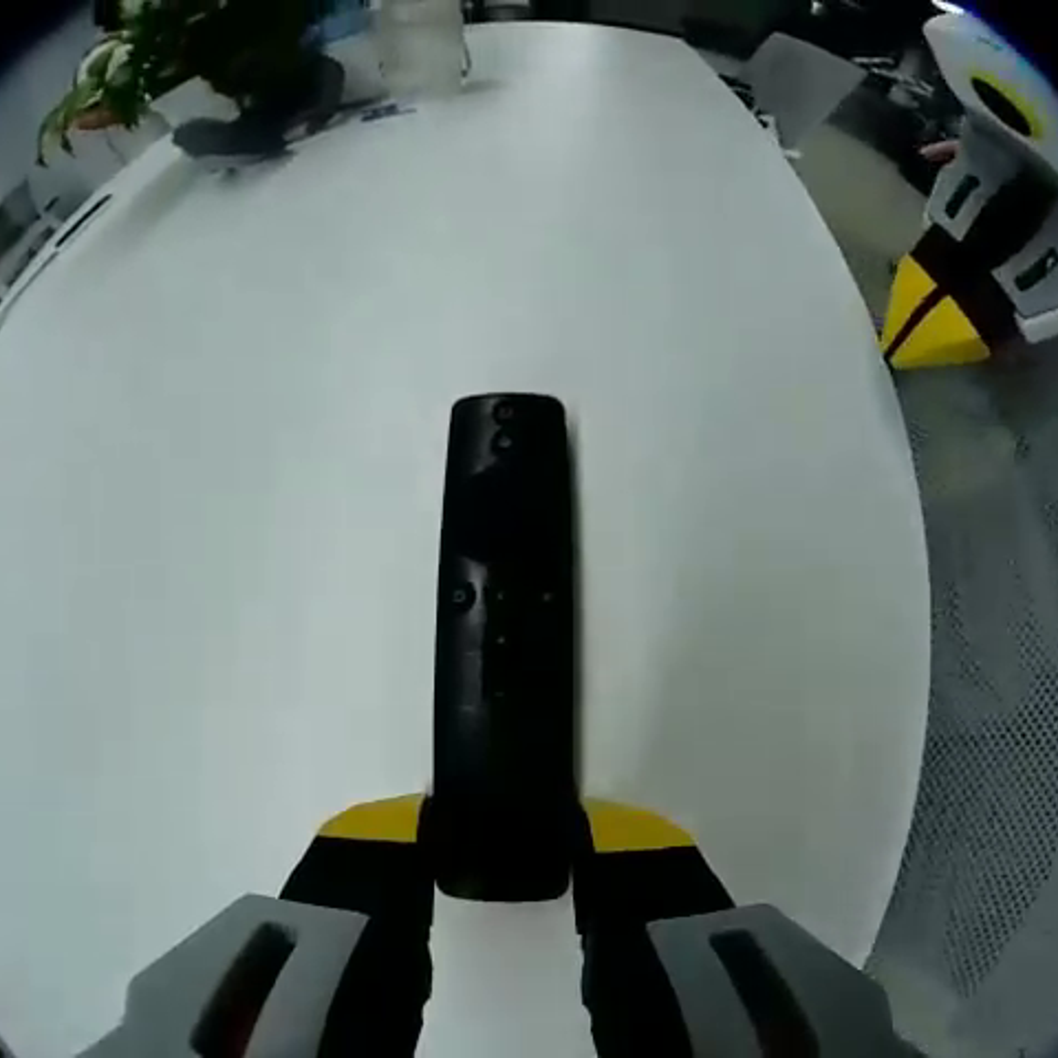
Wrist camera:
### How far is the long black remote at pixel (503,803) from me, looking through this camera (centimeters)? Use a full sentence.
The estimated depth of the long black remote at pixel (503,803) from the camera is 10.4 cm.

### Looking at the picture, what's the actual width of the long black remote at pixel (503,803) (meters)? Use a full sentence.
From the image, the width of the long black remote at pixel (503,803) is estimated at 0.035 m.

